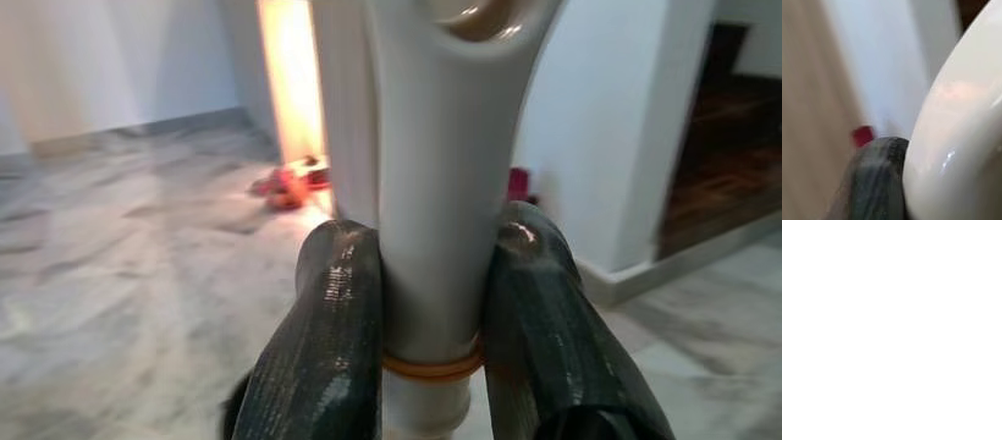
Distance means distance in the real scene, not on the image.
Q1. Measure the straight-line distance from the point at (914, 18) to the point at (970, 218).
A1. 101.3 cm

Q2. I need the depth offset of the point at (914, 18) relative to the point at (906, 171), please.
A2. 97.7 cm

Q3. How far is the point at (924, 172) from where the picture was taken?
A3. 6.2 cm

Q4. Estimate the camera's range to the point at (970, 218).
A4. 6.0 cm

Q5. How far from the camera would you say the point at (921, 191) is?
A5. 6.3 cm

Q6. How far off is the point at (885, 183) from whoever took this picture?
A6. 7.2 cm

